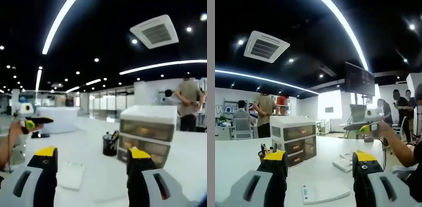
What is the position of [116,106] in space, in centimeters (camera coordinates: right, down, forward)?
(82.8, 20.1, 572.3)

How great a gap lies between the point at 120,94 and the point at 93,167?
556.9 cm

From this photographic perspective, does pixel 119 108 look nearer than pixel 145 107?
No

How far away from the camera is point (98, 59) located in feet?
9.879

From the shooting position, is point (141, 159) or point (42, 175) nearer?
point (42, 175)

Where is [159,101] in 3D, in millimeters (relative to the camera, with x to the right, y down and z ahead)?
(3070, -132, 4339)

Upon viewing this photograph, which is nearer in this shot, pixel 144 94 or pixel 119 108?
pixel 144 94

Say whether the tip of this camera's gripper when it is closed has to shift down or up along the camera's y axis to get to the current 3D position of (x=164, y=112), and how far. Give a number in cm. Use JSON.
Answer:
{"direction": "up", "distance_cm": 3.2}

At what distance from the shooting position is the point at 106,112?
221.46 inches

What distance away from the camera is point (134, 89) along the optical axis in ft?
17.466

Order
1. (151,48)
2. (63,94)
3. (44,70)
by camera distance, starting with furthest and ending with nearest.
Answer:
(63,94), (44,70), (151,48)

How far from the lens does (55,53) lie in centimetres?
238.7

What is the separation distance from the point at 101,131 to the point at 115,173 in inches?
23.66

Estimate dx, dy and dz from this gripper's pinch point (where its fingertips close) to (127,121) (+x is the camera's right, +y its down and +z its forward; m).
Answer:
(0.096, 0.010, 0.217)

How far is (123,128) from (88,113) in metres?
5.310

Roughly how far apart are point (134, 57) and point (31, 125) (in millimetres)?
3442

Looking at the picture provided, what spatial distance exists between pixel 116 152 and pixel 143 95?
5.111 meters

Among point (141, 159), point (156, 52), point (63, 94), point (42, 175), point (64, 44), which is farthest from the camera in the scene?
point (63, 94)

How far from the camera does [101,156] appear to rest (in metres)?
0.409

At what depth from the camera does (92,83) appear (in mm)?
5612

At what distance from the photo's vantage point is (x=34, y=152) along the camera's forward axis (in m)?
0.336

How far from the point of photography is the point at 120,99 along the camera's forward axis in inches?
223.93

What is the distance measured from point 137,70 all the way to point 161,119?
3823mm

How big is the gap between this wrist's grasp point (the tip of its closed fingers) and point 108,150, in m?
0.343

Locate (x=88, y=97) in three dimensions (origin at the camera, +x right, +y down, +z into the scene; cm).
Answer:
(-90.3, -39.4, 568.6)

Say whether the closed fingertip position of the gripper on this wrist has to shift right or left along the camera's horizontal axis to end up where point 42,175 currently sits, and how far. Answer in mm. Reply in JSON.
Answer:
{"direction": "left", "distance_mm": 43}

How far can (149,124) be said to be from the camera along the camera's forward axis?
0.902 ft
